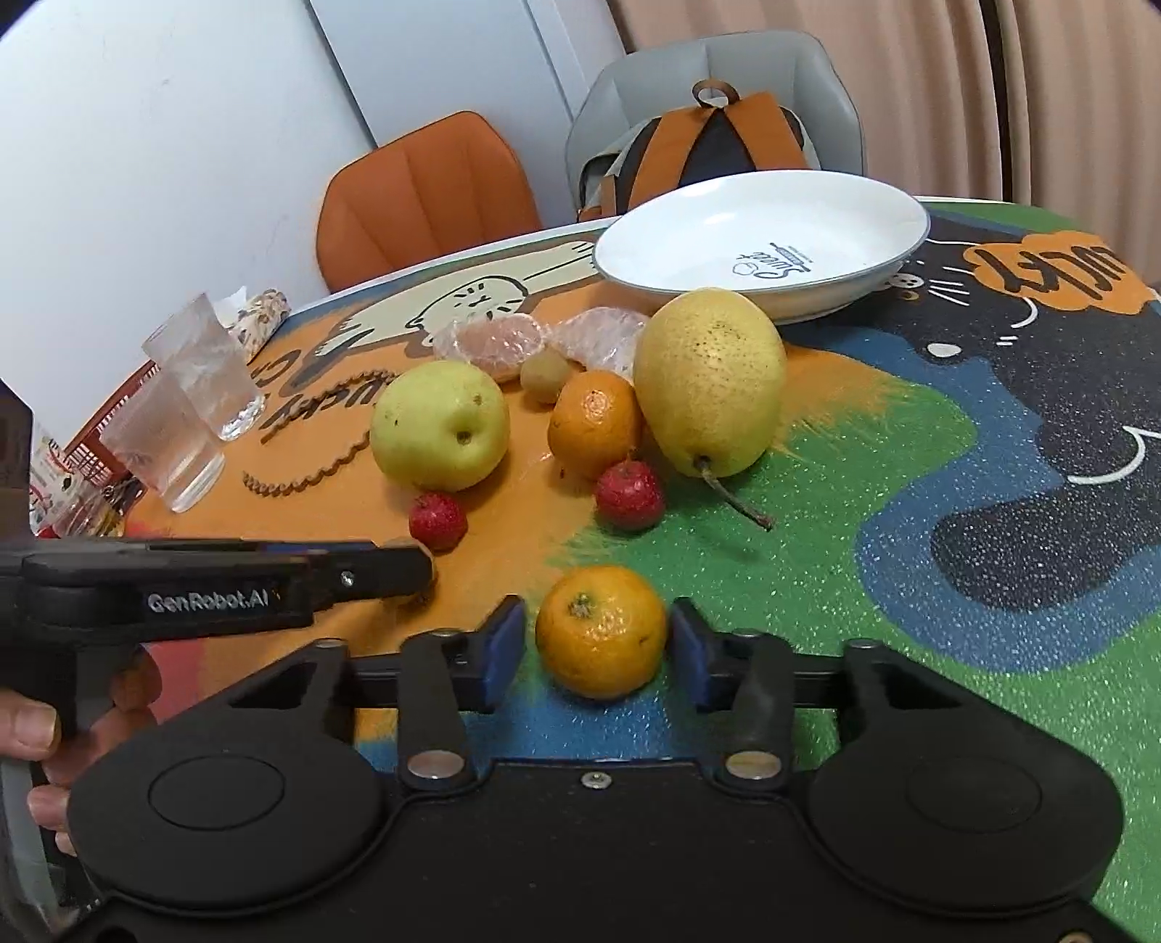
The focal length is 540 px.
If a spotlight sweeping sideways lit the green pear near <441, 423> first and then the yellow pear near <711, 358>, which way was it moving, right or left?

right

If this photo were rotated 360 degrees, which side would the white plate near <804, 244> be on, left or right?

right

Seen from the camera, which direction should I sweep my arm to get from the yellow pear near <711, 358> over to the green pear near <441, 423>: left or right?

left

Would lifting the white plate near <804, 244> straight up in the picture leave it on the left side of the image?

no

